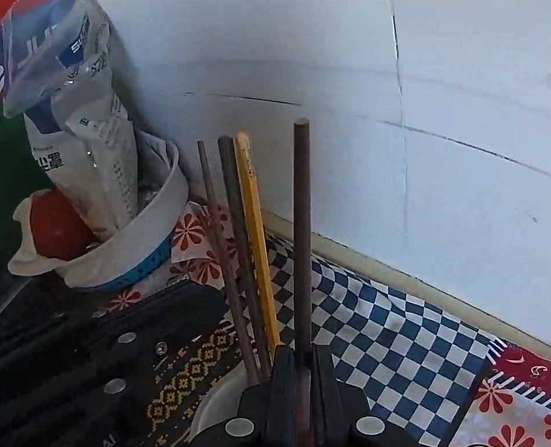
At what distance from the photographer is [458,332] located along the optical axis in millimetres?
231

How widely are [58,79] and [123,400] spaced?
240 mm

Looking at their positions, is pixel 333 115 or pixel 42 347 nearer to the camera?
pixel 42 347

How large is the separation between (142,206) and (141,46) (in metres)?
0.156

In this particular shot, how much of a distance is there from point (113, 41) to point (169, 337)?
329 millimetres

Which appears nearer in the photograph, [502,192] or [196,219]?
[502,192]

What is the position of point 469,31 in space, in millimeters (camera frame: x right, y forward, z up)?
(76, 115, 82)

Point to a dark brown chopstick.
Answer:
(302, 235)

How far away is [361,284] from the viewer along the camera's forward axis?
0.938ft

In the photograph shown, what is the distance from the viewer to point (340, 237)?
0.943 ft

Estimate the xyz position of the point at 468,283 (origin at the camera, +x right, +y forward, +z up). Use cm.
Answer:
(13.0, 21.3, -3.7)

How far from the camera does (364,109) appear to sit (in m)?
0.185

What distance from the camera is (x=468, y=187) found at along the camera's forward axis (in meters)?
0.168

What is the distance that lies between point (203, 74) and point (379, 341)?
0.257 m

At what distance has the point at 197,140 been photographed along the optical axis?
0.343 m

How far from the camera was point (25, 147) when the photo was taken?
0.360m

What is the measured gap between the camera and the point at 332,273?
30.8 cm

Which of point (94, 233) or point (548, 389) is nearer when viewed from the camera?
point (548, 389)
